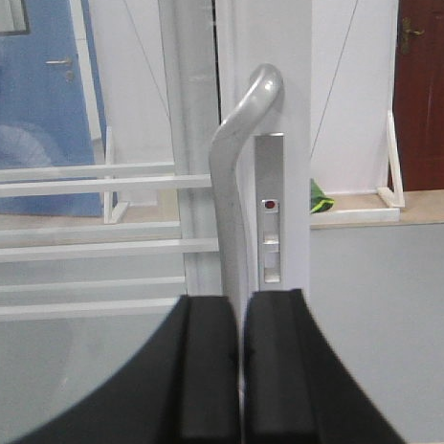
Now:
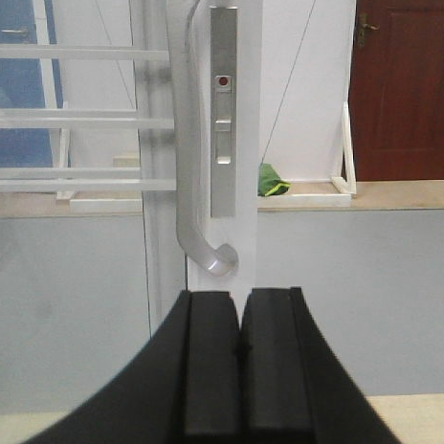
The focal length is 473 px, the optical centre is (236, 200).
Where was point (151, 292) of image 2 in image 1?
hidden
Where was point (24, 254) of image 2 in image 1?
[74, 369]
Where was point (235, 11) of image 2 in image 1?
[281, 138]
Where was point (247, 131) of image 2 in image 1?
[297, 254]
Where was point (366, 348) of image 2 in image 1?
[422, 386]
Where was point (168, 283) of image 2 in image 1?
hidden
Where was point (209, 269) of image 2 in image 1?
hidden
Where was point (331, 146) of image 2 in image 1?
[376, 156]
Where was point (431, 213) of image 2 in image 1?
out of view
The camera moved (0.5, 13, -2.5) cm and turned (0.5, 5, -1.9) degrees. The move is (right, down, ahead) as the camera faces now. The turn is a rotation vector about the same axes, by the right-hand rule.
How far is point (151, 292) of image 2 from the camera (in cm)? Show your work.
In image 1: hidden, so can't triangulate
Estimated depth ≈ 54.5 cm
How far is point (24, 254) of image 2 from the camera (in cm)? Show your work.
In image 1: (74, 369)
Lens distortion: small
Without the rotation = (74, 369) rotated by (-0.5, -5, 1.9) degrees = (20, 373)
Shift in y = 373 - 254 = 119 px
Pixels from centre = 373 - 200 = 173 px
Depth = (focal length * move down - pixels from centre * move ahead) / shift = (473 * 13 - 173 * (-2.5)) / 119 = (6149 - (-432.5)) / 119 = 6581.5 / 119 = 55.3 cm
